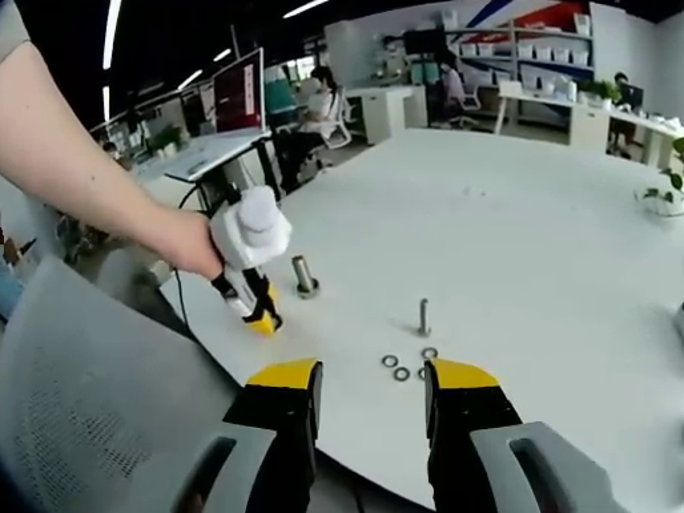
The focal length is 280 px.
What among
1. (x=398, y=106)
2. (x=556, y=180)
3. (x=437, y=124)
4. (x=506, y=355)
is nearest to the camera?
(x=506, y=355)

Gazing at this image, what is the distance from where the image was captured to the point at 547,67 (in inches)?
121.86

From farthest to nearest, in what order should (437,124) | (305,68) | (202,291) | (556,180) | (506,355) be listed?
(305,68)
(437,124)
(556,180)
(202,291)
(506,355)

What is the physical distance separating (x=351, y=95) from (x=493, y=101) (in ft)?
7.77

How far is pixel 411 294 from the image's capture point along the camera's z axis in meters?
0.38

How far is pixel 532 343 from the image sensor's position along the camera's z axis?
0.27m

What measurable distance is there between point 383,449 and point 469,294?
0.23m

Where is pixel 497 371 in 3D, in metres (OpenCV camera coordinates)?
(0.167, 0.130, 0.257)

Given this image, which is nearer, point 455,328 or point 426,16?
point 455,328

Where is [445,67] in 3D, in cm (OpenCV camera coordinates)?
(152.3, -285.2, 333.2)

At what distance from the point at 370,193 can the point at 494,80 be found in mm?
5333

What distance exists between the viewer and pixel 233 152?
63.6cm

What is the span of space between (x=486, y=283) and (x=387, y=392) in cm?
21.0

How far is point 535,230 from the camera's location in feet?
1.41

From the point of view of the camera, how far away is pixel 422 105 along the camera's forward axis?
3.47 meters

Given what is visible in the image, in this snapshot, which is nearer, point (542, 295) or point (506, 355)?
point (506, 355)

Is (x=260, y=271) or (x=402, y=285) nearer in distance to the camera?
(x=260, y=271)

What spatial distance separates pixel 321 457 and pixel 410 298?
0.24m

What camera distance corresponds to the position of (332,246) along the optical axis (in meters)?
0.52

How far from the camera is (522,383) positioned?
0.770ft

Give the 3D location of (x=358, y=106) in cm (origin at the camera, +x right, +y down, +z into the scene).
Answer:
(21.9, -217.0, 367.8)

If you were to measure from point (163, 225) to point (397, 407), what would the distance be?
0.962ft

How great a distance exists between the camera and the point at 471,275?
0.38 metres
